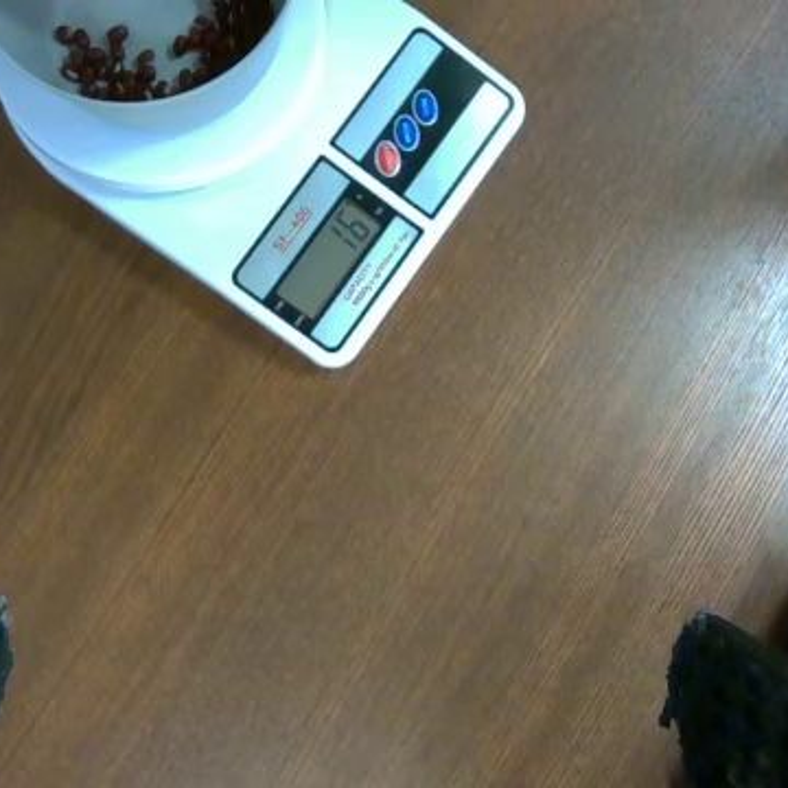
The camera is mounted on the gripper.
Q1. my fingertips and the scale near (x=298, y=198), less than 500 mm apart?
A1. Yes.

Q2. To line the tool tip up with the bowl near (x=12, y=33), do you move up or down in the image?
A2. up

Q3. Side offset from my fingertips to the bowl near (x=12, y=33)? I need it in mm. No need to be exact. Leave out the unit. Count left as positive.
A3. 122

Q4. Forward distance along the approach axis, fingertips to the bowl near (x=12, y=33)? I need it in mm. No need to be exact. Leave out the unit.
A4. 213

